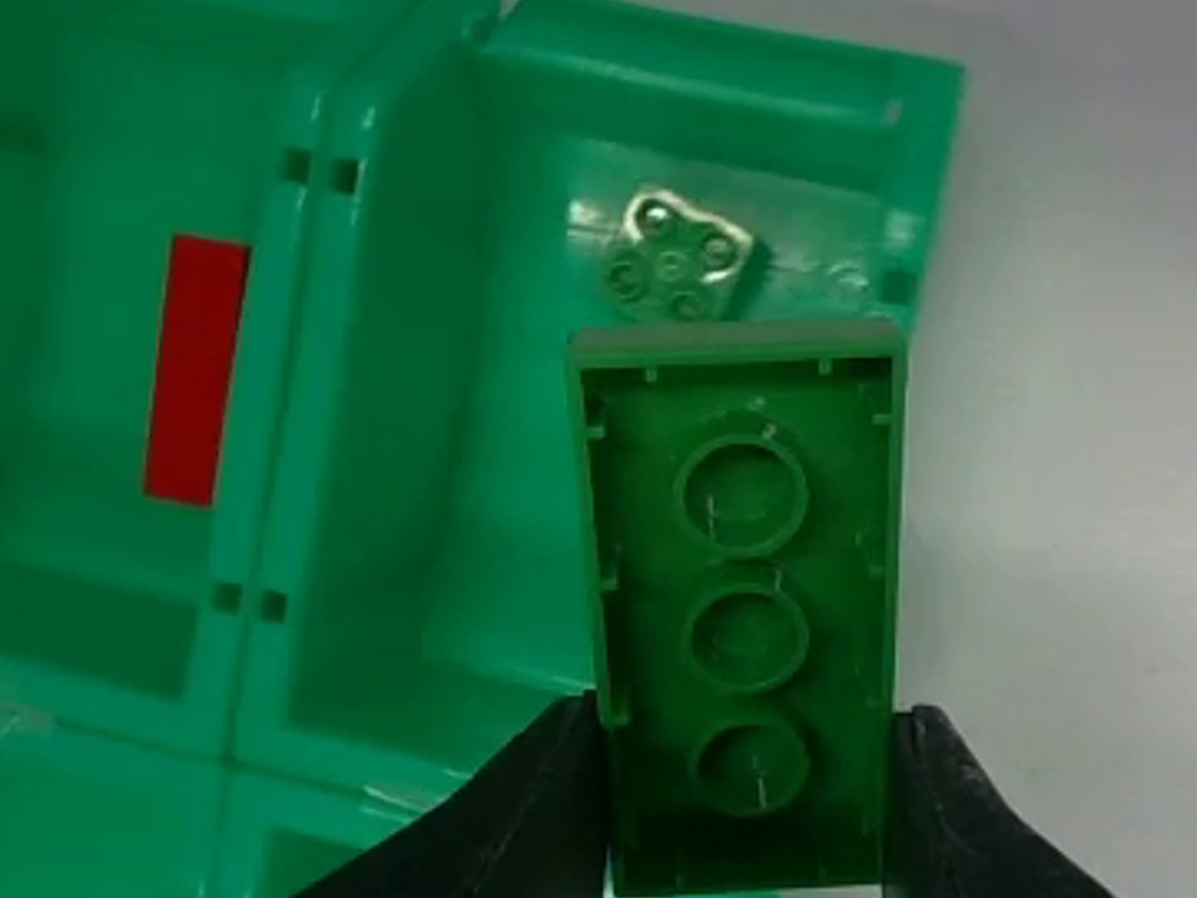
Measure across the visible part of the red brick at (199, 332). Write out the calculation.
Actual size ≈ 6.4 cm
Edge pixels: (176, 502), (212, 240)
Apparent size = √((212 - 176)² + (502 - 240)²) = 264 px
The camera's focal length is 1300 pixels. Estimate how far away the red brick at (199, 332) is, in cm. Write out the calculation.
Distance = focal length · actual size / apparent size = 1300 · 6.4 / 264 = 31.5 cm
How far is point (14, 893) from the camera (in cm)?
36.2
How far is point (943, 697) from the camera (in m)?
0.338
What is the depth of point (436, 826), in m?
0.105
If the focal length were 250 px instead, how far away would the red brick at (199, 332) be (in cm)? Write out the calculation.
Distance = focal length · actual size / apparent size = 250 · 6.4 / 264 = 6.1 cm
